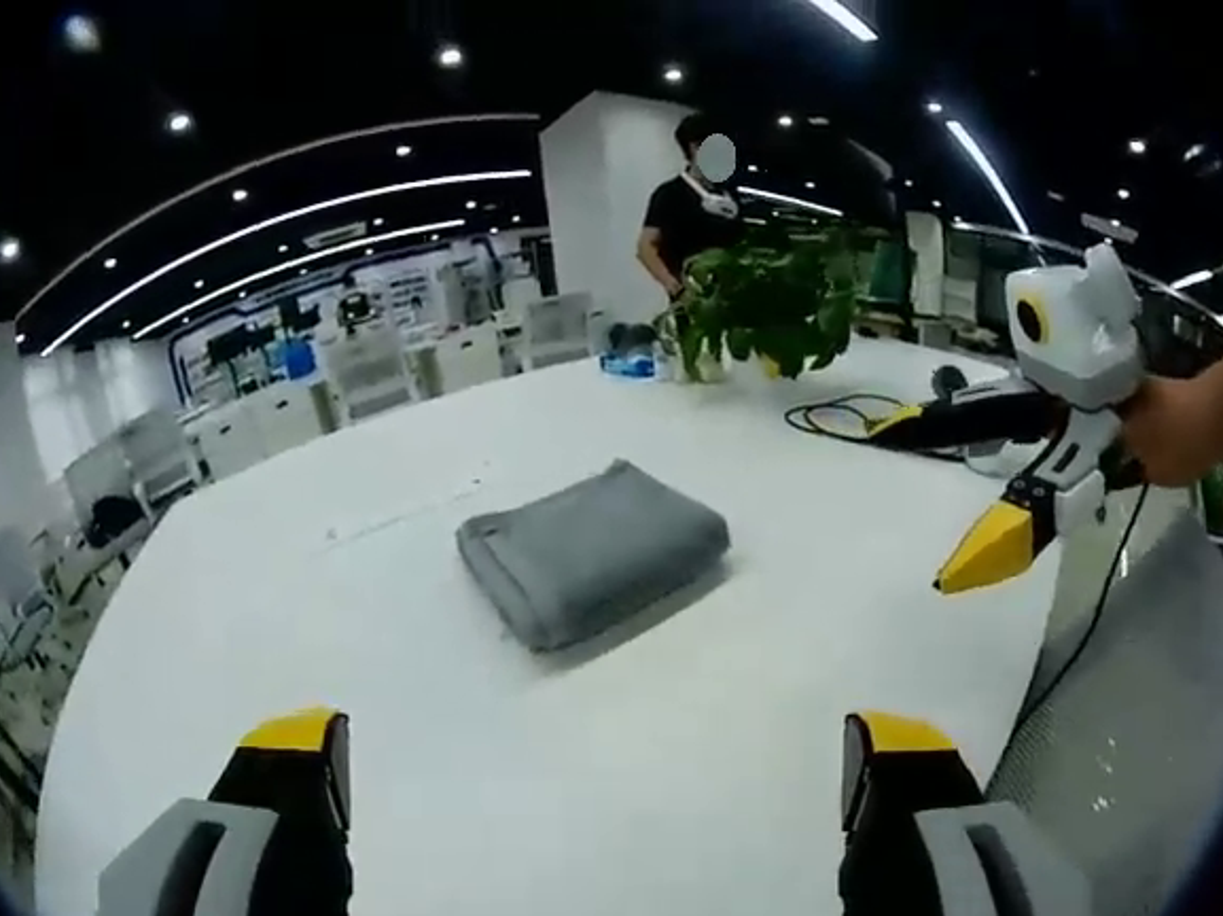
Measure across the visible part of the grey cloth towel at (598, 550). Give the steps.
True span ~ 18.8 cm
Edge pixels: (487, 595), (708, 508)
Span in pixels = sqrt((708 - 487)**2 + (595 - 508)**2) = 238 px
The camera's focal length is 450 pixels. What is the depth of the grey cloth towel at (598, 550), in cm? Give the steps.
Distance from the camera = focal length * true span / span in pixels = 450 * 18.8 / 238 = 35.5 cm
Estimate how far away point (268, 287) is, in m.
3.859
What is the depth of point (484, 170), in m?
4.006
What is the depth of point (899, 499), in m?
0.439
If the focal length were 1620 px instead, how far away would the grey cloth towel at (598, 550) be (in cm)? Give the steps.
Distance from the camera = focal length * true span / span in pixels = 1620 * 18.8 / 238 = 128.0 cm
